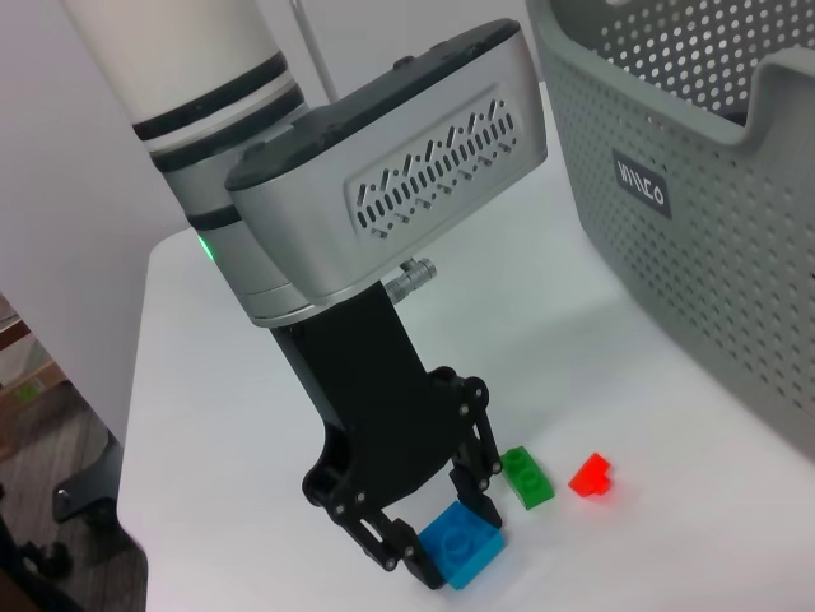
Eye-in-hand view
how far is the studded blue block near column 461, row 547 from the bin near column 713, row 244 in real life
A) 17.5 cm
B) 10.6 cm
A
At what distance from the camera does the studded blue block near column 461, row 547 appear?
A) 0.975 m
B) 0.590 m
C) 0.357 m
C
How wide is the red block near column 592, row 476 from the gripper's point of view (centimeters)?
1.5 cm
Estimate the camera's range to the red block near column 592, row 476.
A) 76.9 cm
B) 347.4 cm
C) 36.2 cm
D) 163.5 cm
C
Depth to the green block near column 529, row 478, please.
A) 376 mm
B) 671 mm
A
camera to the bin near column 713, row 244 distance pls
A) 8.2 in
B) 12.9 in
B
